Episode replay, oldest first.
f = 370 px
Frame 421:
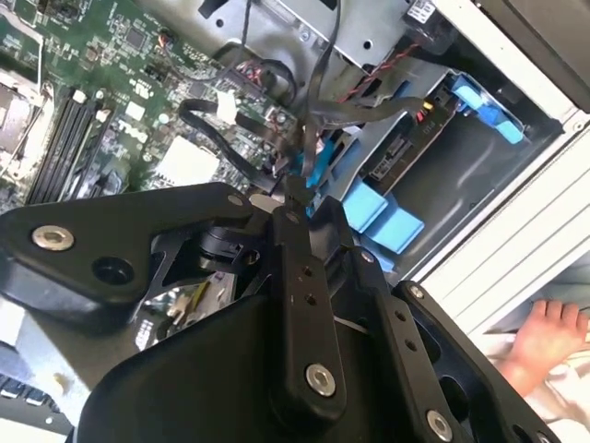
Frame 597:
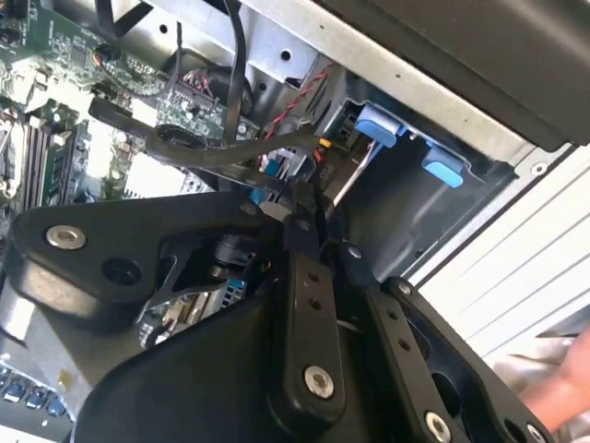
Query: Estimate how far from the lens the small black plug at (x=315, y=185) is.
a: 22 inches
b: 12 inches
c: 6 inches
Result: c: 6 inches
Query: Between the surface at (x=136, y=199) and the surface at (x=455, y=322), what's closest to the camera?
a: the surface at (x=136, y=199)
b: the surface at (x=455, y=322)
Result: a: the surface at (x=136, y=199)
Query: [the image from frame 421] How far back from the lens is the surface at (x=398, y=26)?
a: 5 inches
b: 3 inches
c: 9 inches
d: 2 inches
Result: c: 9 inches
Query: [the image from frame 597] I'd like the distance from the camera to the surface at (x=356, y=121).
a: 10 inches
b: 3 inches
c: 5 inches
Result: c: 5 inches
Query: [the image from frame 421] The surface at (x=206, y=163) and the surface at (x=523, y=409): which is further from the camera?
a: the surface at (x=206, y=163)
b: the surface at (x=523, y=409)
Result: a: the surface at (x=206, y=163)
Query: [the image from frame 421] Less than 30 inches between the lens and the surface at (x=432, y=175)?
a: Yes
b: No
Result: a: Yes
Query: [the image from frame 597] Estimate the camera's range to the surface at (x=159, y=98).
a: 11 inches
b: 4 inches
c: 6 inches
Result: a: 11 inches
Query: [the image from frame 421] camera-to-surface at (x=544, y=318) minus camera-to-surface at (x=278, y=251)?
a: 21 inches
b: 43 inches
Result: a: 21 inches
